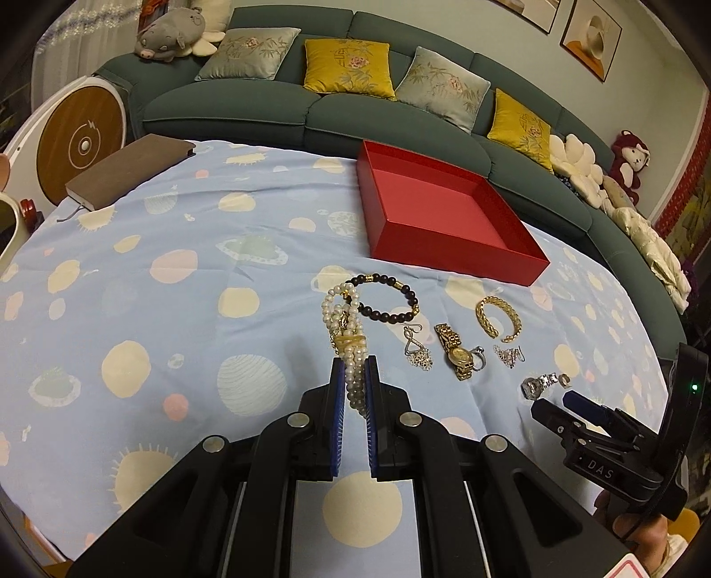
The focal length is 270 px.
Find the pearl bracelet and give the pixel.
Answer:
[345, 320]

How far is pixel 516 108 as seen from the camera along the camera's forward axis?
1.04 metres

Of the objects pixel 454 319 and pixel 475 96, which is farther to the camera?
pixel 475 96

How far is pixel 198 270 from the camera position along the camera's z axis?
217 mm

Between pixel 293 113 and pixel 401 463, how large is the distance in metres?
1.00

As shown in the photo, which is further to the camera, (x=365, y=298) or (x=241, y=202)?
(x=241, y=202)

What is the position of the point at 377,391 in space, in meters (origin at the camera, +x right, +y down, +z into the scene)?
(0.007, 0.031, 0.088)

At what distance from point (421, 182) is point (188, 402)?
1.522 feet

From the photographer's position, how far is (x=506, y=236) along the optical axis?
0.39m

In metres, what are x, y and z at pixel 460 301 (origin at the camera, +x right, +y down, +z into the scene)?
(0.108, 0.002, 0.277)

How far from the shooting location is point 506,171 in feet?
2.94

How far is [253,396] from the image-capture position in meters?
0.17

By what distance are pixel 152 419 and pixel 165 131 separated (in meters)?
1.13

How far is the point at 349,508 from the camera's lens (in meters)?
0.13

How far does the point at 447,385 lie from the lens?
0.21 m

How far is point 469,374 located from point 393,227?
0.488ft

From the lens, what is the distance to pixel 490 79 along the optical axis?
1.05 metres

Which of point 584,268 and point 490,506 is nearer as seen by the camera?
point 490,506
